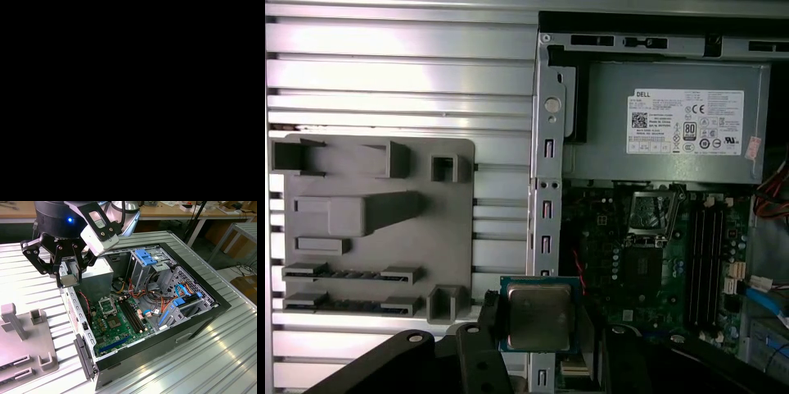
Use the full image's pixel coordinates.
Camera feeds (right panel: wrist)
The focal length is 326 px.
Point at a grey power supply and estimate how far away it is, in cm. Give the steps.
Location: (675, 123)
Opposite edges: (588, 119), (764, 123)
Span in pixels = sqrt((764 - 588)^2 + (123 - 119)^2) = 176 px
Actual span: about 11.9 cm
Distance from the camera = focal length * actual span / span in pixels = 326 * 11.9 / 176 = 22.0 cm
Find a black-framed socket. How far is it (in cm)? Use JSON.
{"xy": [650, 212], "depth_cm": 34.9}
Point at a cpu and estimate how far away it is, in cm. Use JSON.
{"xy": [539, 315], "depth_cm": 15.4}
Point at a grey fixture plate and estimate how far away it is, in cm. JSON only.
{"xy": [372, 231], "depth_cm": 25.0}
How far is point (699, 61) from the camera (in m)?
0.210
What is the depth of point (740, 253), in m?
0.365
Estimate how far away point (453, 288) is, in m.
0.369
